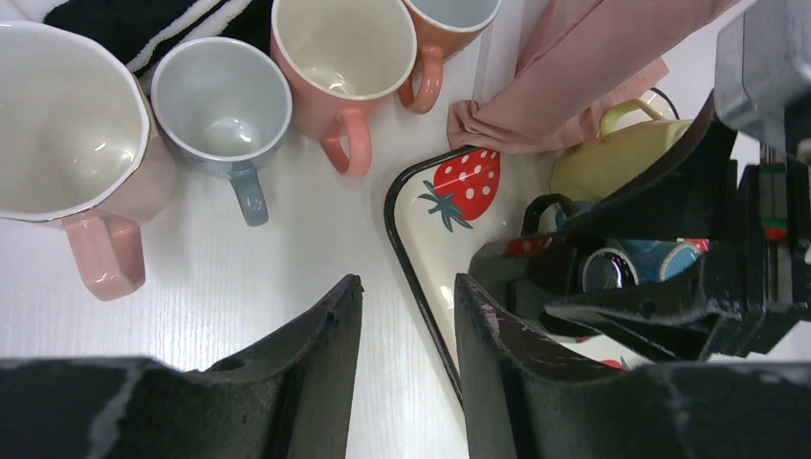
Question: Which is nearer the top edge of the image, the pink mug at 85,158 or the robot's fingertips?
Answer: the pink mug at 85,158

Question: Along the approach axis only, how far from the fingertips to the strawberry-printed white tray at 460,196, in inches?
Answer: about 6.5 in

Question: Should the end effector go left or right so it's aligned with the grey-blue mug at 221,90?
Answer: left

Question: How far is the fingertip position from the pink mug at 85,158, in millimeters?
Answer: about 246 mm

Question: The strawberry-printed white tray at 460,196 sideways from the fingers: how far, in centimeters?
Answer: right: 4.4 cm

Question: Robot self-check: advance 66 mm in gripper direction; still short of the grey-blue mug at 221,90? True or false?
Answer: true

